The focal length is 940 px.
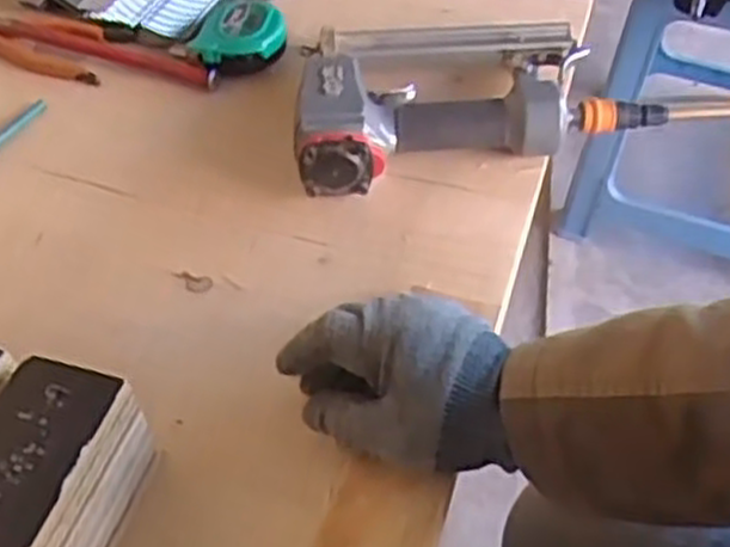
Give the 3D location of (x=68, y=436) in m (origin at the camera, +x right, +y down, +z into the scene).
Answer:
(-0.144, 0.079, 0.471)

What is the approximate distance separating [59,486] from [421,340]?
189mm

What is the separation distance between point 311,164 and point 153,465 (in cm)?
22.3

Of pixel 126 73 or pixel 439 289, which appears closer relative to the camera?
pixel 439 289

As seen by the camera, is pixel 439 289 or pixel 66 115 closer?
pixel 439 289

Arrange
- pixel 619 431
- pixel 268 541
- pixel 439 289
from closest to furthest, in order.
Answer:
1. pixel 619 431
2. pixel 268 541
3. pixel 439 289

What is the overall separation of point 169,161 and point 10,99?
14.6 cm

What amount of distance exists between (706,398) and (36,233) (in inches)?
17.92

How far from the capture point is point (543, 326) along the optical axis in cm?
129.9

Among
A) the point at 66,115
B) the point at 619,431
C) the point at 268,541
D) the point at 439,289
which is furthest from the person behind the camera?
the point at 66,115

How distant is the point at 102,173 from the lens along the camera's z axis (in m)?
0.697

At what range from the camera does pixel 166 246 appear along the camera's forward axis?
0.656m

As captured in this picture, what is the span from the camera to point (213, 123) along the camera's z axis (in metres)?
0.721

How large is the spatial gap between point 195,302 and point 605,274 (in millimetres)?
853

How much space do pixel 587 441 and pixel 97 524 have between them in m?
0.252

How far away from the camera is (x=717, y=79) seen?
1.486 m

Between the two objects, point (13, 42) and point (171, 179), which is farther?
point (13, 42)

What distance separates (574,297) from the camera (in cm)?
134.2

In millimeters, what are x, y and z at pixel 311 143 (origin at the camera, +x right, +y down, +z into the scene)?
(-36, -89, 638)

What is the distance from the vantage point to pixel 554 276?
1362mm

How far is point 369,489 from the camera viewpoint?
519mm

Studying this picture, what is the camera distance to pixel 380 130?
665mm

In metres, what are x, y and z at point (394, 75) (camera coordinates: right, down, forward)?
(0.025, -0.162, 0.755)
